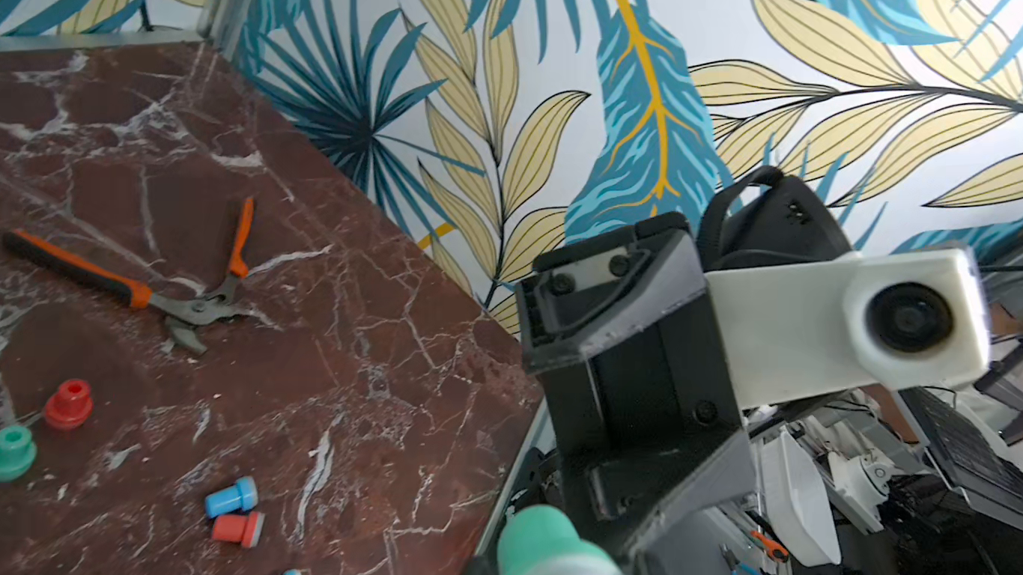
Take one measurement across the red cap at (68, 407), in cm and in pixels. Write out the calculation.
Real span ≈ 4.0 cm
Edges: (53, 427), (88, 384)
Span in pixels = sqrt((88 - 53)^2 + (427 - 384)^2) = 55 px
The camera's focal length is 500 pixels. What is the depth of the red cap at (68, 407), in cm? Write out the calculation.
Distance from the camera = focal length * real span / span in pixels = 500 * 4.0 / 55 = 36.4 cm
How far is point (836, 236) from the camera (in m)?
0.230
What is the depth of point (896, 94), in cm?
59.8
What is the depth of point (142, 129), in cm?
59.4
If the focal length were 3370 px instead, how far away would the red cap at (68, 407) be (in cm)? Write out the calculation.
Distance from the camera = focal length * real span / span in pixels = 3370 * 4.0 / 55 = 245.1 cm
